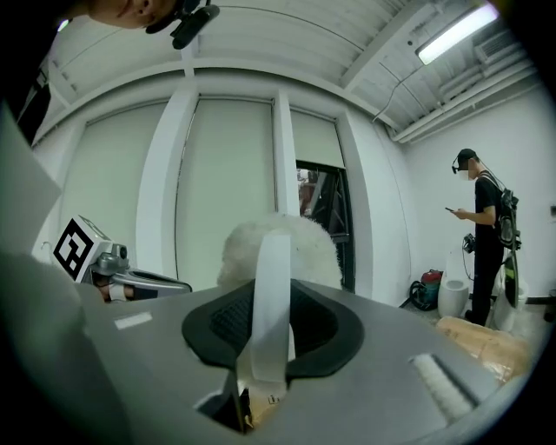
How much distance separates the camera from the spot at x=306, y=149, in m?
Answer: 1.249 m
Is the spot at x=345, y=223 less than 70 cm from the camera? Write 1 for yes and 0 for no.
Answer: 0
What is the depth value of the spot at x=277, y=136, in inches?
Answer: 41.5 in
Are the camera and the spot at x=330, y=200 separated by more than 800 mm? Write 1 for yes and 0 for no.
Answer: 1
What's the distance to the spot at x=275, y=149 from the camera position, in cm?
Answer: 108.1 cm
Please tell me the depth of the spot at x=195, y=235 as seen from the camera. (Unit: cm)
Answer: 88.2 cm
